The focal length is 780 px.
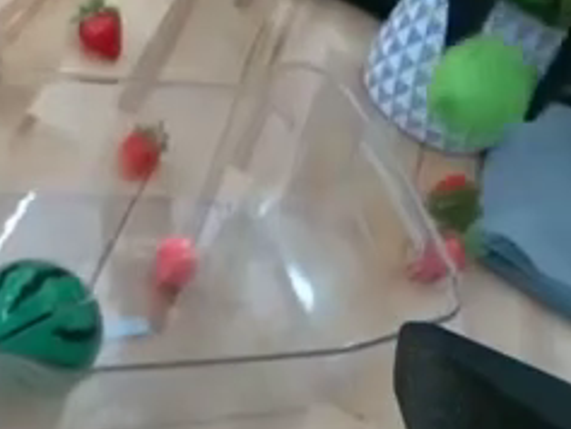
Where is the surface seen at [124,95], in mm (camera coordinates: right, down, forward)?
(-110, -81, 522)

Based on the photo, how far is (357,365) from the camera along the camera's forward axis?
465mm

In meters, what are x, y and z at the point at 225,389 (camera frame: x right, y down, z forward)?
(-0.032, 0.091, 0.409)

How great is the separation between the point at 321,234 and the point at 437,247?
0.091 metres

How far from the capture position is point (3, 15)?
51.8 centimetres

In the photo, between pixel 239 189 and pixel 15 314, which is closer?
pixel 15 314

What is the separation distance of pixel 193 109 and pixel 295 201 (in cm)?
9.5

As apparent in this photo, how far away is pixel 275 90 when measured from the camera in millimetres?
603

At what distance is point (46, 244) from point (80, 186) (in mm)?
52

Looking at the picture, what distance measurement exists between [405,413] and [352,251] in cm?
42.1

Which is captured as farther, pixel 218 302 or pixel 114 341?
pixel 218 302

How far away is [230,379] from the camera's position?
0.410 metres

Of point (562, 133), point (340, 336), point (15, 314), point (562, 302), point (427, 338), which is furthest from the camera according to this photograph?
point (562, 133)

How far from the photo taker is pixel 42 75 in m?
0.497

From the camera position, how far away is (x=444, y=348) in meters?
0.101

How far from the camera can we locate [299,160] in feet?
1.849

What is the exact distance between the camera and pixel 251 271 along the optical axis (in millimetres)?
476
